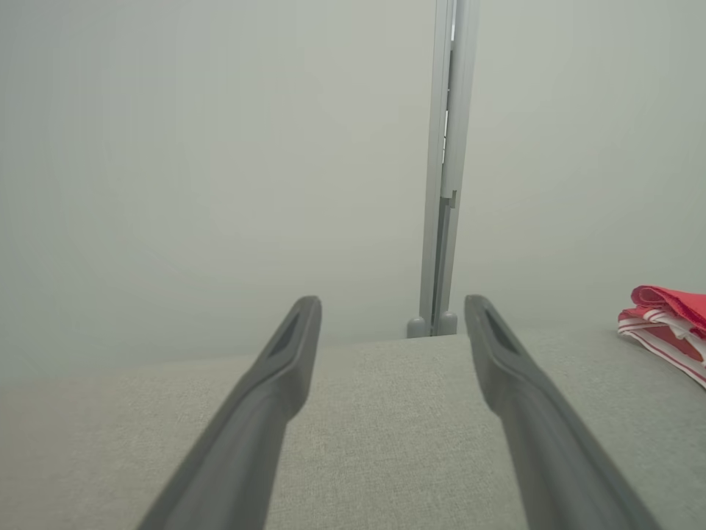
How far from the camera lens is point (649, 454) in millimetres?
241

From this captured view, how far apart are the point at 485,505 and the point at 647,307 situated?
0.33 metres

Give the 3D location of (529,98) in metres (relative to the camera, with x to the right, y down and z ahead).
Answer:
(0.309, -0.294, 0.602)

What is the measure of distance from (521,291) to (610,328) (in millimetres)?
311

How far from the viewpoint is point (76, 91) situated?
1.671ft

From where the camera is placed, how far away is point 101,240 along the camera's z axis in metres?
0.59

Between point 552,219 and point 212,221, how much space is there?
62.9 centimetres

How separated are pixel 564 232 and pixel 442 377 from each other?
0.53 metres

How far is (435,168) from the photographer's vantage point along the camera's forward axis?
63.0 centimetres

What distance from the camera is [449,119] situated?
23.81 inches

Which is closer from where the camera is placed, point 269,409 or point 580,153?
point 269,409

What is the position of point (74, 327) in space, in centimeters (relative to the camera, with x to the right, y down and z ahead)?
(-45.2, 10.3, 63.9)

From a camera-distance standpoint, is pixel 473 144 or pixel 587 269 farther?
pixel 587 269

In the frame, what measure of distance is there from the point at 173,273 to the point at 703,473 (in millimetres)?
684

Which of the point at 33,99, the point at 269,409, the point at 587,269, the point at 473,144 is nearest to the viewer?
the point at 269,409

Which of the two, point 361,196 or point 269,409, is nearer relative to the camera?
point 269,409

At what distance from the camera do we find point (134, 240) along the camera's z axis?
59.8 centimetres

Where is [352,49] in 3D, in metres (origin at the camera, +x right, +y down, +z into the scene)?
(-0.001, -0.321, 0.539)

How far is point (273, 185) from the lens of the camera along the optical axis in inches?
23.54

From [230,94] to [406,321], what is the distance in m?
0.50

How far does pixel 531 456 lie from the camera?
6.1 cm

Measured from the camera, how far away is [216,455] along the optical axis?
63mm

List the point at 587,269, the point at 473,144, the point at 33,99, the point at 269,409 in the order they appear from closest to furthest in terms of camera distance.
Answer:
the point at 269,409 < the point at 33,99 < the point at 473,144 < the point at 587,269
